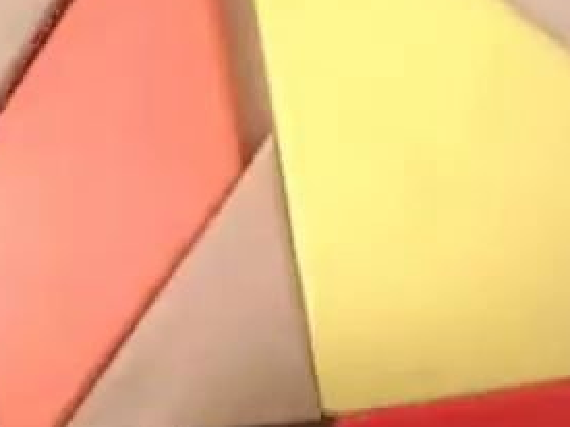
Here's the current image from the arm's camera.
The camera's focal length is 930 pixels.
- Say the depth of point (44, 241). Use cm. Just the number.
= 11.1
- Give me the direct distance from point (320, 405) to point (195, 127). Use cm. Just the number.
= 3.6
- Depth estimate for point (278, 417), please. Use cm. Just the number.
= 11.1
- How far is point (320, 405) from where the picture was taken? Use cm. Just the number.
= 11.1
- So is point (241, 185) further from the camera than 5 cm, would you say?
= yes
- distance camera point (195, 127)
Use cm. Just the number.
= 10.8
- How far apart are point (278, 417) and point (44, 241) in real space, point to point? Use cm. Just the number.
= 3.4
- What's the distance between point (519, 42) and point (241, 185)? Use cm. Just the number.
= 3.5
